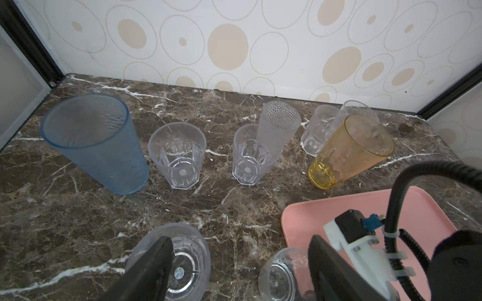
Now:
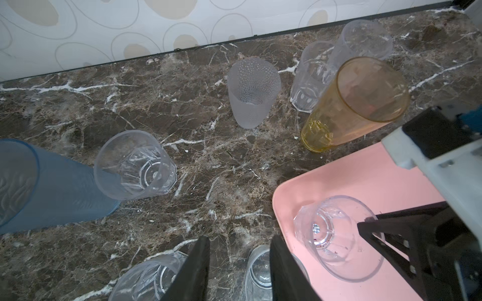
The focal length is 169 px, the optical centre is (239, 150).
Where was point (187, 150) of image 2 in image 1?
[211, 159]
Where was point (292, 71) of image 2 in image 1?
[303, 125]
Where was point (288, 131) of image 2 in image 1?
[297, 166]
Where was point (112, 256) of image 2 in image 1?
[120, 234]
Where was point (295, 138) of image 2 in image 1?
[303, 172]
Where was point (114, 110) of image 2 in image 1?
[158, 114]
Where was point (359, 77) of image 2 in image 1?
[358, 128]
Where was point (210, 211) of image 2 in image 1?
[223, 215]
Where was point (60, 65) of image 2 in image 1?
[124, 75]
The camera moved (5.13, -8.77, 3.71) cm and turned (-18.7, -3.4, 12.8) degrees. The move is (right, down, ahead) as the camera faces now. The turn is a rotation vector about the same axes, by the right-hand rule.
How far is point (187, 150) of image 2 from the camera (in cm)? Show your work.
In image 1: (211, 159)
Lens distortion: small
Corrected for the turn = (211, 159) rotated by (18.7, 3.4, -12.8) degrees = (217, 108)
Shift in y = 108 - 150 = -42 px
Pixels from centre = 108 - 150 = -42 px
Depth = (focal length × move down - pixels from centre × move ahead) / shift = (169 × (-8.77) - (-42) × 3.71) / (-42) = (-1482.13 - (-155.82)) / (-42) = -1326.31 / (-42) = 31.6 cm
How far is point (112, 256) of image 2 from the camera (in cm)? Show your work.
In image 1: (120, 234)
Lens distortion: small, but non-square pixels can throw off triangulation
Depth by eye ≈ 26.0 cm
